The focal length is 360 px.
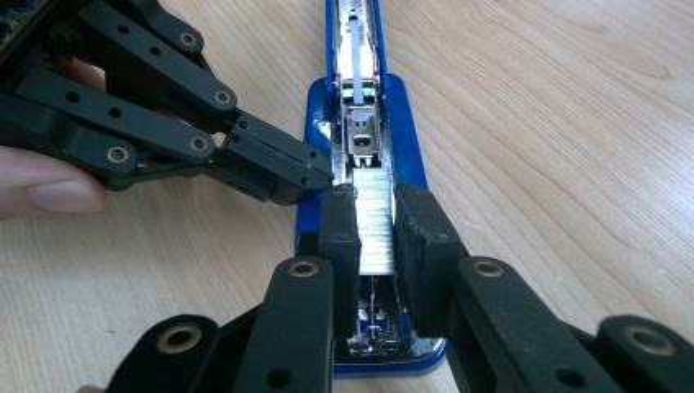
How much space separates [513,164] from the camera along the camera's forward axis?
0.536 feet

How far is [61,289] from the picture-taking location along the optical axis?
0.146 metres

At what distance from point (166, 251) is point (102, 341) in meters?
0.040

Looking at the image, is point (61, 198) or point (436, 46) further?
point (436, 46)

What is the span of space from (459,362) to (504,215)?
98mm

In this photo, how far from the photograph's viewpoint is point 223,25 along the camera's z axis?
0.212 metres

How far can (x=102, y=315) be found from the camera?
0.141 meters

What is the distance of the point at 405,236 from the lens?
0.085m

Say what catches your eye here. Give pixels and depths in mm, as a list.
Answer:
- staple strip (377, 218): 99 mm

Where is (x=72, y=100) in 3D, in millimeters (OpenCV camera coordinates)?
(-75, -26, 96)

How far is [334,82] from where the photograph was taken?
149 millimetres

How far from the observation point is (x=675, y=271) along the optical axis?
0.458 feet

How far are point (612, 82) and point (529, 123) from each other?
2.12 inches

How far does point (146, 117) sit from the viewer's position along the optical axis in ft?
0.341

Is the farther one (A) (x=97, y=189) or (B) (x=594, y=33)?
(B) (x=594, y=33)

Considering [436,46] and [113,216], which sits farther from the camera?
[436,46]

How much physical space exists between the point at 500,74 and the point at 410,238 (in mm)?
146

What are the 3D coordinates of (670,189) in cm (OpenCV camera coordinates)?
(14.2, -0.4, 15.5)
